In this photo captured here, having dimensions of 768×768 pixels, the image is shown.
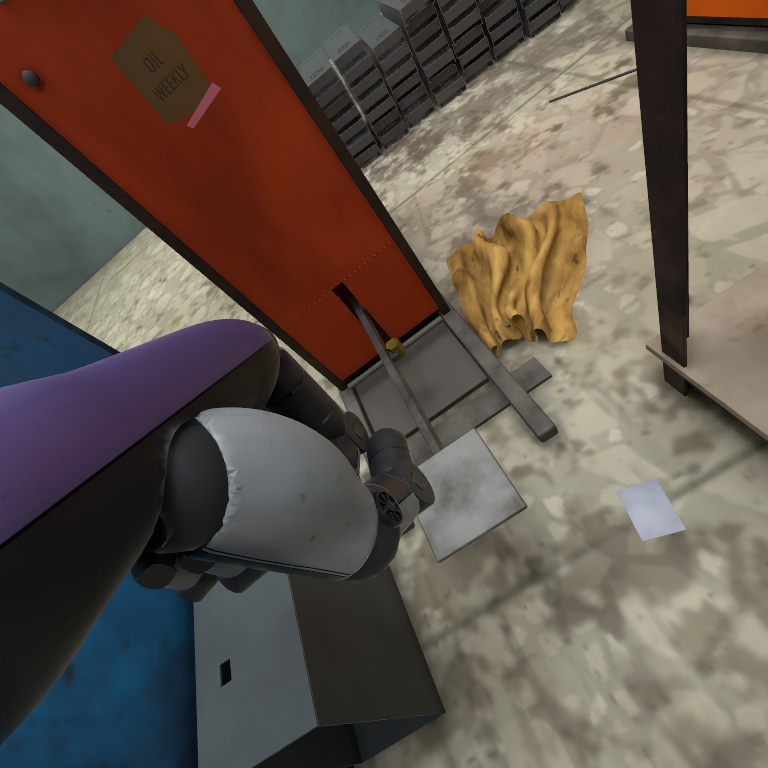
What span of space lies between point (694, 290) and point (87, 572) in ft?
2.335

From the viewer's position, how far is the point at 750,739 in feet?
1.162

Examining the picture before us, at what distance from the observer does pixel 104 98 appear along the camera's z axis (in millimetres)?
433

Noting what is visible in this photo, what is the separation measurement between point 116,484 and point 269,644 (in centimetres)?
34.6

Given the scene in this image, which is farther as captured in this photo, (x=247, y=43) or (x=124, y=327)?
(x=124, y=327)

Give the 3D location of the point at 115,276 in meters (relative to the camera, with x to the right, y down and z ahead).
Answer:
(-1.466, -0.587, 2.294)

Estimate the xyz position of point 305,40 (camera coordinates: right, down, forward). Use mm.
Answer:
(-412, -1802, 2204)

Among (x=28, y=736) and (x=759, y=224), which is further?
(x=759, y=224)

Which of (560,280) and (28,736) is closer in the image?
(28,736)

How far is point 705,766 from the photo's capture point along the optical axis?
35.9cm

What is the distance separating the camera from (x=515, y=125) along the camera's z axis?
39.91 inches

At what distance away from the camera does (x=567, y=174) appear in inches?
32.65

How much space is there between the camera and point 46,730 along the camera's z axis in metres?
0.292

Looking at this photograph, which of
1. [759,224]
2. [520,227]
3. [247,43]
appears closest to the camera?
[247,43]

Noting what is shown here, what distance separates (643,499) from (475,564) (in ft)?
0.704

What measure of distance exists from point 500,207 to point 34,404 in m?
0.934

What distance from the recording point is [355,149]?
4.233 feet

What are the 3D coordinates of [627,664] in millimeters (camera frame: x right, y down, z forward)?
(242, 279, 418)

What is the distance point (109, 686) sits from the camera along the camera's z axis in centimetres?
34.0

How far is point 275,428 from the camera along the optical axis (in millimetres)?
136

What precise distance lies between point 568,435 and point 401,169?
3.134 feet

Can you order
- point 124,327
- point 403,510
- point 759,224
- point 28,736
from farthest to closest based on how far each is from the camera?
point 124,327, point 759,224, point 28,736, point 403,510

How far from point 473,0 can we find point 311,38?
1.494m
